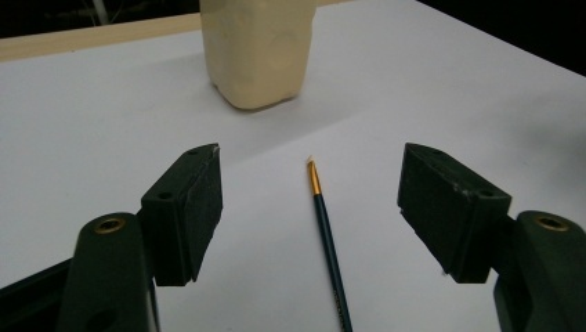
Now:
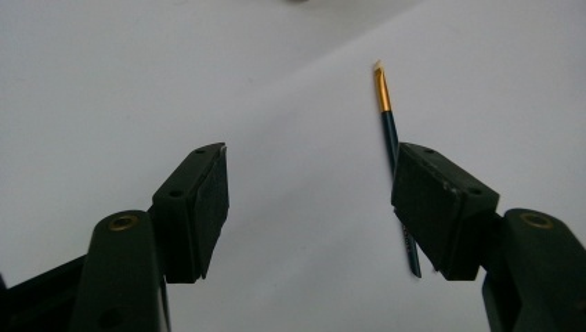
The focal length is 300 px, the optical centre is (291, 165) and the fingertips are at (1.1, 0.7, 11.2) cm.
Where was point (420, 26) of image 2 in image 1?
[346, 134]
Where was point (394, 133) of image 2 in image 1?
[324, 212]
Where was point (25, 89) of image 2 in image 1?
out of view
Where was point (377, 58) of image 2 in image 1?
[310, 154]
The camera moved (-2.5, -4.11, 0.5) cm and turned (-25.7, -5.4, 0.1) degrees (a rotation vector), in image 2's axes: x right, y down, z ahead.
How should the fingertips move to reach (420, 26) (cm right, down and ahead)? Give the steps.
In image 1: (346, 134)
Lens distortion: small
With the camera's turn undone = (346, 134) rotated by (25.7, 5.4, -0.1) degrees = (388, -23)
Disparity in y = -23 - 26 = -49 px
Pixels from centre = -23 - 165 = -188 px
Depth = (focal length * move down - pixels from centre * move ahead) / disparity = (300 * (-4.11) - (-188) * 0.5) / (-49) = (-1233 - (-94)) / (-49) = -1139 / (-49) = 23.2 cm
Right of the camera = (x - centre x) * depth / focal length = (420 - 291) * 23.2 / 300 = 10.0 cm
Down from the camera = (y - centre y) * depth / focal length = (26 - 165) * 23.2 / 300 = -10.7 cm
From the fingertips = (right, down, depth) - fingertips = (10.0, -10.7, 23.2) - (1.1, 0.7, 11.2) = (8.9, -11.4, 12.0) cm
If I closed now, would that point be between the fingertips? no
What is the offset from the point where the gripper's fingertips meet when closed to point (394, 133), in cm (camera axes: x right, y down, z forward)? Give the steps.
In image 1: (324, 212)
Lens distortion: small
With the camera's turn undone = (324, 212) rotated by (25.7, 5.4, -0.1) degrees = (355, 74)
Disparity in y = 74 - 133 = -59 px
Pixels from centre = 74 - 165 = -91 px
Depth = (focal length * move down - pixels from centre * move ahead) / disparity = (300 * (-4.11) - (-91) * 0.5) / (-59) = (-1233 - (-45.5)) / (-59) = -1187.5 / (-59) = 20.1 cm
Right of the camera = (x - centre x) * depth / focal length = (394 - 291) * 20.1 / 300 = 6.9 cm
Down from the camera = (y - centre y) * depth / focal length = (133 - 165) * 20.1 / 300 = -2.1 cm
From the fingertips = (right, down, depth) - fingertips = (6.9, -2.1, 20.1) - (1.1, 0.7, 11.2) = (5.8, -2.8, 8.9) cm
If I closed now, would that point be between the fingertips? no
